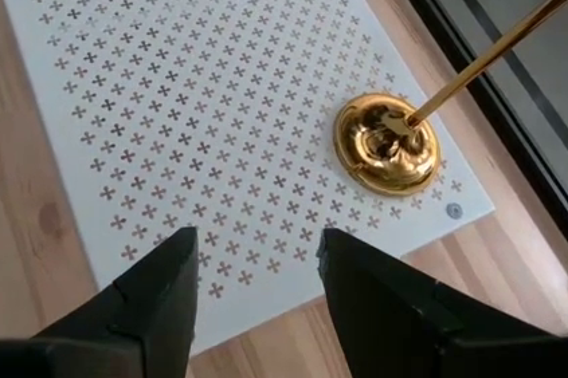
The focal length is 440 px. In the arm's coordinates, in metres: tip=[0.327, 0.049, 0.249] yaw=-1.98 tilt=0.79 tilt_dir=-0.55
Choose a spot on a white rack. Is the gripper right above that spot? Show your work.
White rack: at (190, 87)
Going straight down, the gripper lands at: (213, 301)
Offset right in the image ≈ -0.016 m
Offset up in the image ≈ 0.120 m
Image right, in the arm's axes = (cos(yaw), sin(yaw)) = (cos(-1.98), sin(-1.98)) = (-0.398, -0.917)
Image up, in the arm's axes = (-sin(yaw), cos(yaw)) = (0.917, -0.398)
Move = offset right × image right + offset up × image up = -0.016 × (-0.398, -0.917) + 0.120 × (0.917, -0.398) = (0.116, -0.033) m
New position = tip + move = (0.327, 0.049) + (0.116, -0.033) = (0.443, 0.016) m
Length of the move = √(0.116² + (-0.033)²) = 0.121 m
Lined up (within 0.02 m)? 0.121 ≥ 0.02, so no
